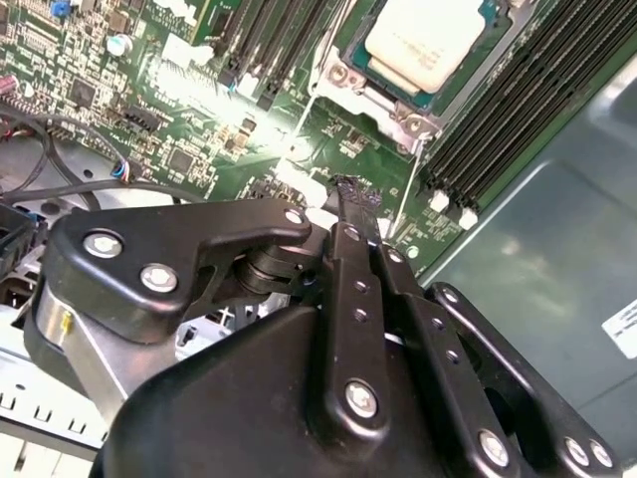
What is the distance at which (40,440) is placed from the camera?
22.4cm

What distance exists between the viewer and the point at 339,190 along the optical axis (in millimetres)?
160

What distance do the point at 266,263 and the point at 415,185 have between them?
140 millimetres

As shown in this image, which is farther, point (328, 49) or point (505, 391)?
point (328, 49)

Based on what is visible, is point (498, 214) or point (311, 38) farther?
point (498, 214)

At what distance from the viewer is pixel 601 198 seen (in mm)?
165

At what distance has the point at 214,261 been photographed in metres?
0.093

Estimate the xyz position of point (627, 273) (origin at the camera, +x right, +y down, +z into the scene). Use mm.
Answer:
(112, 13, 141)

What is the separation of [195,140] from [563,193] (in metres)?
0.188

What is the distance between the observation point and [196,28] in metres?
0.157

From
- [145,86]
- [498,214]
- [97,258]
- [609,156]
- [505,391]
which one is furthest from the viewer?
[498,214]

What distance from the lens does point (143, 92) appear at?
202mm

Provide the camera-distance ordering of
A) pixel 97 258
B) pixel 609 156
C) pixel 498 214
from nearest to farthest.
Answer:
pixel 97 258 → pixel 609 156 → pixel 498 214

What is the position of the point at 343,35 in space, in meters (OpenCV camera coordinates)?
(0.013, -0.094, 0.183)

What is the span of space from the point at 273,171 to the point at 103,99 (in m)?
0.096

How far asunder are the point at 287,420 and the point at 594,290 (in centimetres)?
14.2

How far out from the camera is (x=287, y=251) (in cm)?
10.9

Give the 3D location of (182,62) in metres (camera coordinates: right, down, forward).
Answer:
(-0.066, -0.086, 0.193)

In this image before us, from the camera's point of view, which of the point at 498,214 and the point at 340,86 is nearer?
the point at 340,86

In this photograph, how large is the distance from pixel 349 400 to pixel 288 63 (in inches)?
6.71

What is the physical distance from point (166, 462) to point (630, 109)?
22.3cm

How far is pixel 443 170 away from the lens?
216 mm

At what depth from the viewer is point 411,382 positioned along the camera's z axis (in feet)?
0.270
